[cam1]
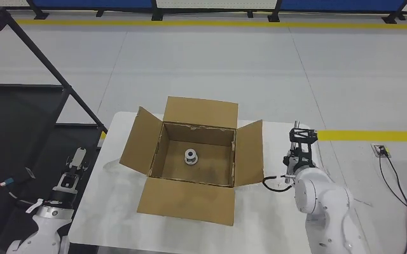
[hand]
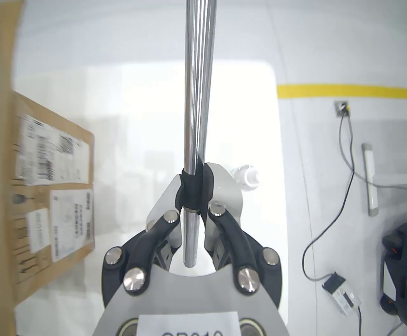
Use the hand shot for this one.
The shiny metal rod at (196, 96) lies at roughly 87 mm from the camera.
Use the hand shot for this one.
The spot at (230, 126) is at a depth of 322 mm.
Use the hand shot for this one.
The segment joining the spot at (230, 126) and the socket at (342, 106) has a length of 1238 mm.
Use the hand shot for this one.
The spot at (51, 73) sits 301 mm from the camera.
